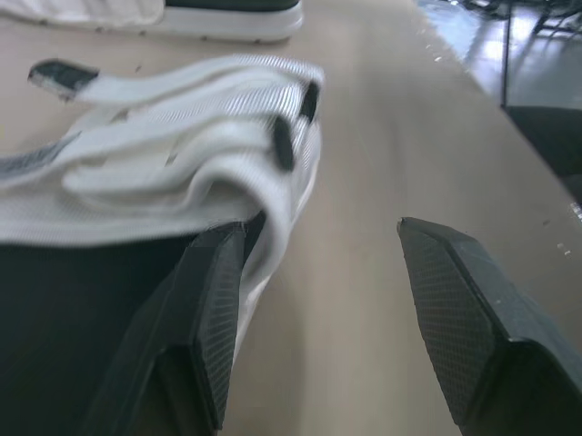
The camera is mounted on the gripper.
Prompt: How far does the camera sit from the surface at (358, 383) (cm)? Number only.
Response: 12.2

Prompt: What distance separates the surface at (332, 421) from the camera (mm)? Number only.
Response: 112

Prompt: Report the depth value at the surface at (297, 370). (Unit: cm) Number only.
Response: 12.3

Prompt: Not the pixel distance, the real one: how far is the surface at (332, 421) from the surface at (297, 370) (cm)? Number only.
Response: 1.9

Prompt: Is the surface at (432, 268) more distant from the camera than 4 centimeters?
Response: Yep.

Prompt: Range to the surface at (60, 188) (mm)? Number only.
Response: 126

